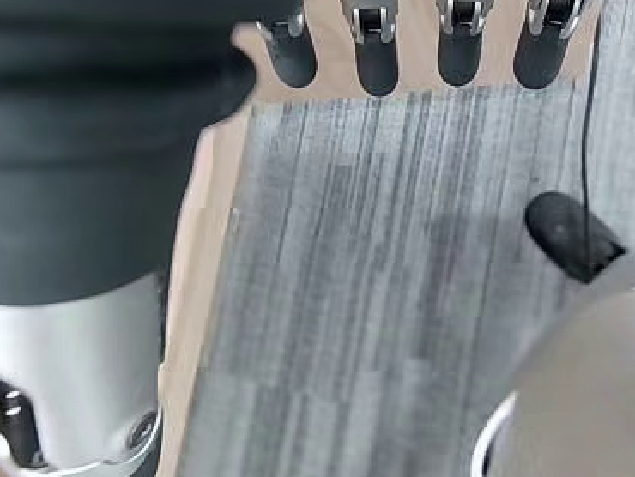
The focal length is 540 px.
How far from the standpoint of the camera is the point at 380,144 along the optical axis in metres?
0.65

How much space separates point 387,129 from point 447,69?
1.547 ft

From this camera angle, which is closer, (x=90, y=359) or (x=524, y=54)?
(x=90, y=359)

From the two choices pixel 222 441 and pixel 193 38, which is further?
pixel 222 441

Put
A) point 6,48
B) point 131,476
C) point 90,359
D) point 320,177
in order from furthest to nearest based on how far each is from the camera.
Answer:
point 320,177 > point 131,476 > point 90,359 > point 6,48

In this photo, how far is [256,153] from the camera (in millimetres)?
693

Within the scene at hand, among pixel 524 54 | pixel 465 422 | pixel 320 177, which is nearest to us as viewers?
pixel 524 54

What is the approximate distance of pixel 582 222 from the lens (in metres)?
0.56

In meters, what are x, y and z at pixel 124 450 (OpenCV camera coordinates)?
(-0.031, 0.034, 0.092)

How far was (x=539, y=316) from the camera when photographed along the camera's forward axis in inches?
23.03

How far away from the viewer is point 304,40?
153 millimetres

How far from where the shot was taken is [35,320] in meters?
0.07

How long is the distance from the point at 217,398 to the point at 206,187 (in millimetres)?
259

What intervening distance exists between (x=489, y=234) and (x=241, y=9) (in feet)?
1.90

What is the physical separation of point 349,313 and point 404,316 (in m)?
0.07

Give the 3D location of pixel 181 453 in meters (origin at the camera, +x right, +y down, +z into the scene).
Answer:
(-0.166, 0.261, 0.692)

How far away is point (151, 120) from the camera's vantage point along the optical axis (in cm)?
6.3

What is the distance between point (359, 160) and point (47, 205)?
603 mm

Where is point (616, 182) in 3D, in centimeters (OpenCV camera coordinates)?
(32.4, -6.1, 56.9)

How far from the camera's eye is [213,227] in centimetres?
66.7

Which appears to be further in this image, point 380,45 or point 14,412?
point 380,45

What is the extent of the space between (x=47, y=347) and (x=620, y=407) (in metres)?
0.17

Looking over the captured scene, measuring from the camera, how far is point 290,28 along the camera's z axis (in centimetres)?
14.2
